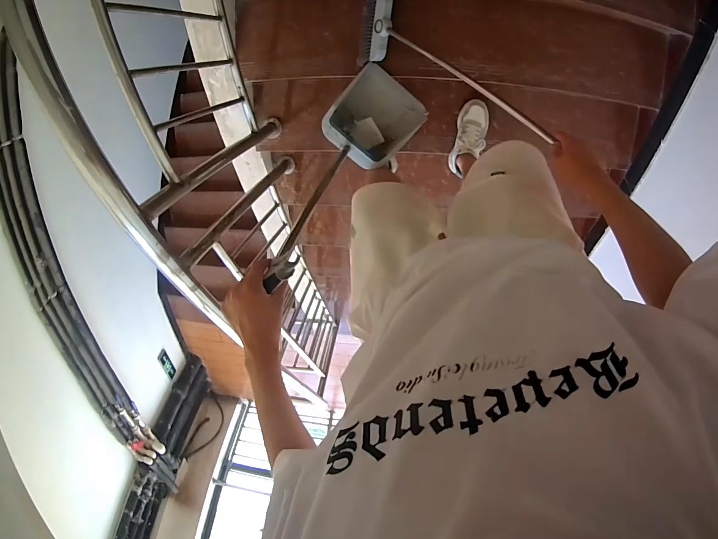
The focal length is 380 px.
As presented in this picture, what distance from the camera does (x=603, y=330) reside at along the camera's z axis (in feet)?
0.837

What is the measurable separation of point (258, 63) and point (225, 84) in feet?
0.507

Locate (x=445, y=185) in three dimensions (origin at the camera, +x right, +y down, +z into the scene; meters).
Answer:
(0.397, -0.390, 1.685)

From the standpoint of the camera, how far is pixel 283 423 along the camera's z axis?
506mm

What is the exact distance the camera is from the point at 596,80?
1.046 meters

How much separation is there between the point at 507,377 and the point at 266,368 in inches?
14.26

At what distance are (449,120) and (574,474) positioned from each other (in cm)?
137.8

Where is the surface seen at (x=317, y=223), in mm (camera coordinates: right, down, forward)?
(-258, -280, 2311)

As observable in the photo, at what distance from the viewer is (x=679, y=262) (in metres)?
0.364

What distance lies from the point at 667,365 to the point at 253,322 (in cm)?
49.5

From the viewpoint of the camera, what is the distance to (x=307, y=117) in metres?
1.523

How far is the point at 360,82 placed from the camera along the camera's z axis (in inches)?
45.10

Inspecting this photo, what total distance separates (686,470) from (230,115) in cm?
166.7

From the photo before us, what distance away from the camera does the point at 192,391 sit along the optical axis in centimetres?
439.0

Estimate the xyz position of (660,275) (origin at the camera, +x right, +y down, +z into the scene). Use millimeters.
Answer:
(390, 19, 378)

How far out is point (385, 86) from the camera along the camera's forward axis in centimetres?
111.2

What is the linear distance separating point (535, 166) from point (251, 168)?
1.309 meters

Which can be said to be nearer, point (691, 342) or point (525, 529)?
point (525, 529)

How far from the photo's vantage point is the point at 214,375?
4499 mm
